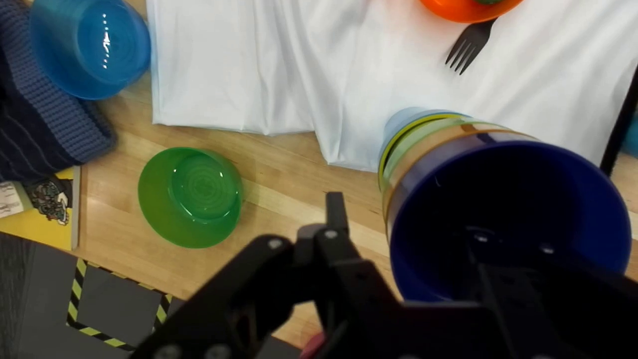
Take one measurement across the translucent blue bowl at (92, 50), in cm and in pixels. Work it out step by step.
Physical size ~ 11.7 cm
Opposite edges: (33, 50), (150, 50)
Size in pixels = 150 - 33 = 117 px
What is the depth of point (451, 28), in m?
0.363
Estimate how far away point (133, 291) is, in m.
1.758
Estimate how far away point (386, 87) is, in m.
0.387
